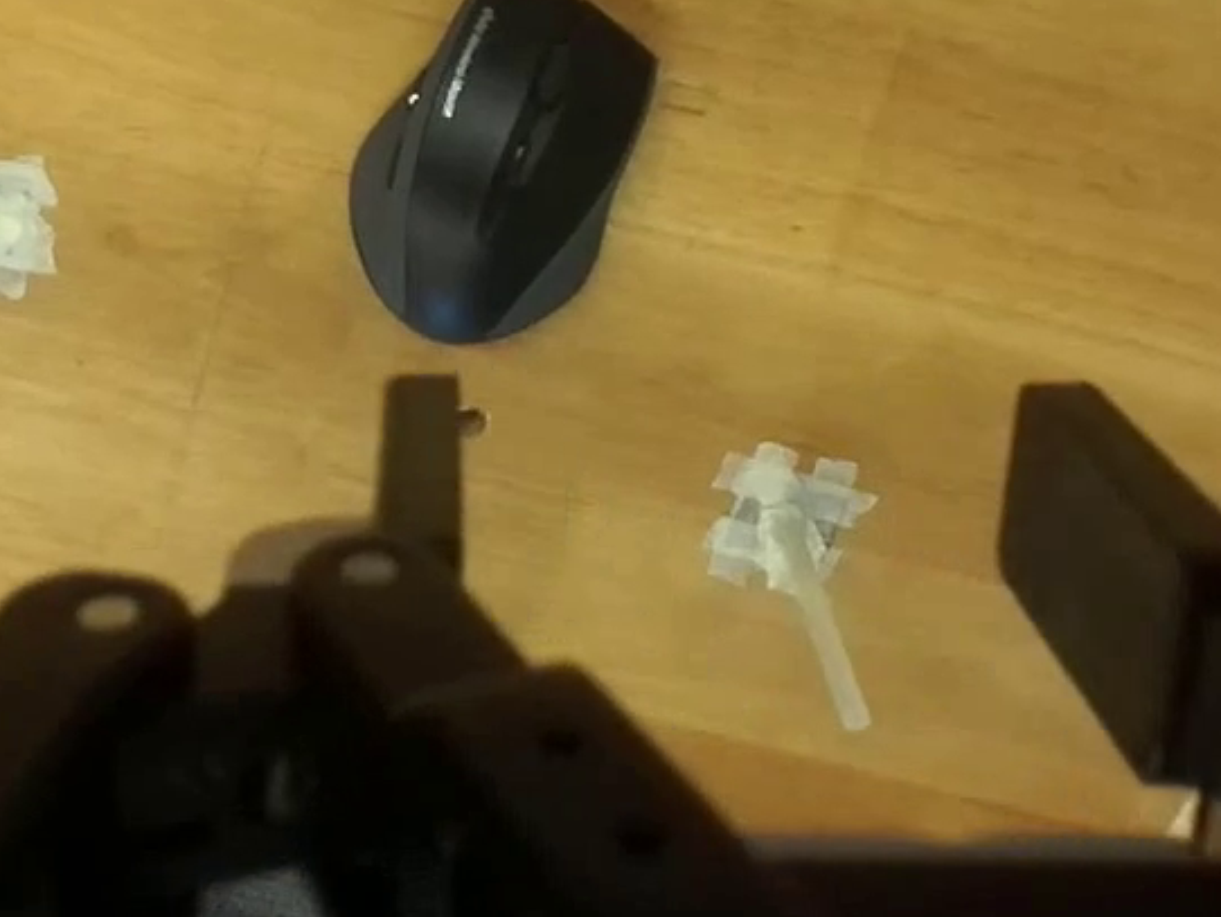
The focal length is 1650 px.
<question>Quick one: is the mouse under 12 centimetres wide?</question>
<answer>yes</answer>
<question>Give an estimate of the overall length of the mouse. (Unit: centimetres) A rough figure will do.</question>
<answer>Estimated 10 centimetres.</answer>
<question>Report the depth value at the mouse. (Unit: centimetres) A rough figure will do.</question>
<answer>I'd estimate 42 centimetres.</answer>
